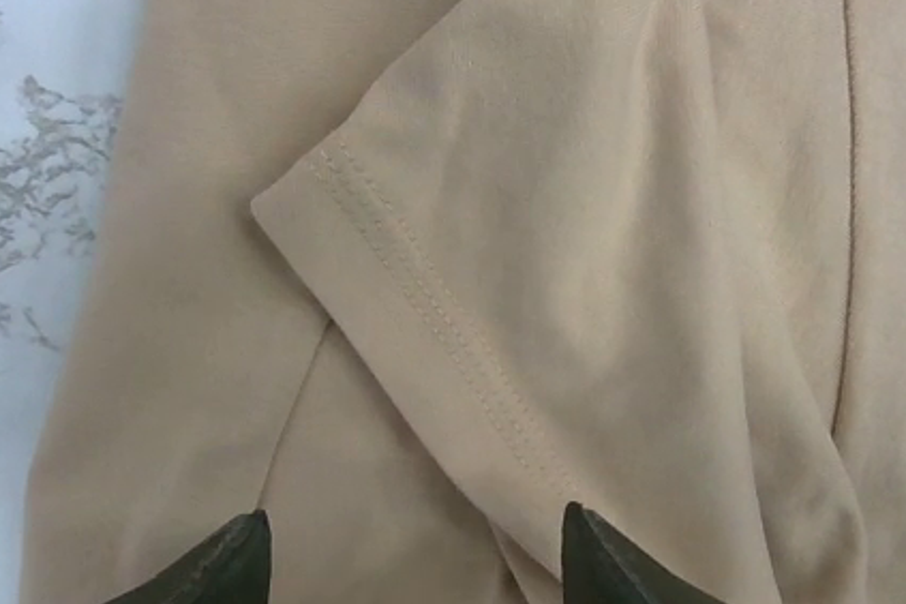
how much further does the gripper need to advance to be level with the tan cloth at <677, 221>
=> approximately 0.048 m
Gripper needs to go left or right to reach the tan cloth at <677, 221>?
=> right
